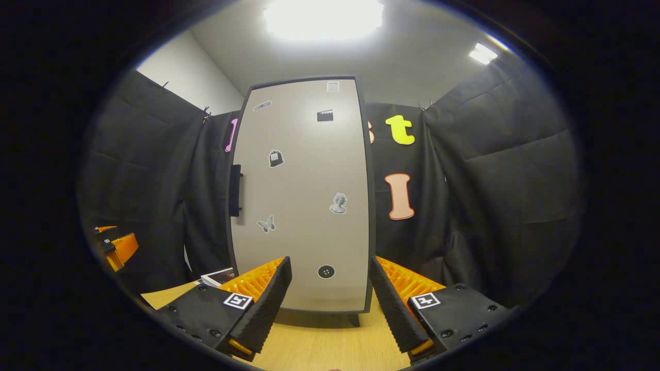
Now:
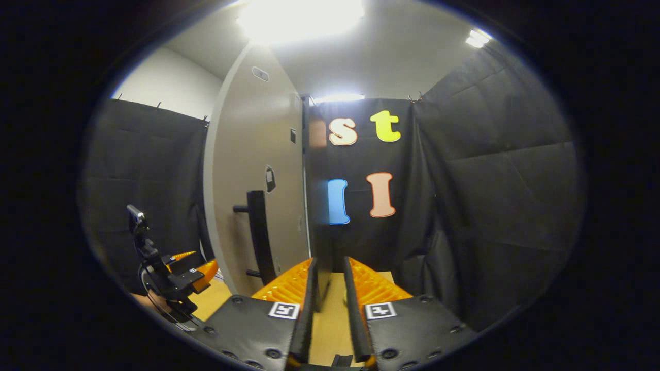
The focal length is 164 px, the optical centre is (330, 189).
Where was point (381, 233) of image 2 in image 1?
[401, 236]
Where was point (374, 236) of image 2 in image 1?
[395, 238]
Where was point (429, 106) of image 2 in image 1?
[442, 112]
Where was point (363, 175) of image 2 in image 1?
[381, 175]
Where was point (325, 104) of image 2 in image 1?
hidden
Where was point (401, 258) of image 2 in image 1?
[420, 262]
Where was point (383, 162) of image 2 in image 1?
[400, 163]
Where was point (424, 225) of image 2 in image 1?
[440, 225]
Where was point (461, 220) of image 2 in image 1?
[478, 214]
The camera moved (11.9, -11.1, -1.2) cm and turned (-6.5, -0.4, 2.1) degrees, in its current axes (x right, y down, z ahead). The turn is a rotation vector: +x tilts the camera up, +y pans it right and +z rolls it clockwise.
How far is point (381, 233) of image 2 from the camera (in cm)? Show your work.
Same point in image 1: (401, 236)
Lens distortion: too large to triangulate
Depth ≈ 91.3 cm
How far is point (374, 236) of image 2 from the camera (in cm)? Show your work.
Same point in image 1: (395, 238)
Lens distortion: too large to triangulate
Depth ≈ 92.0 cm
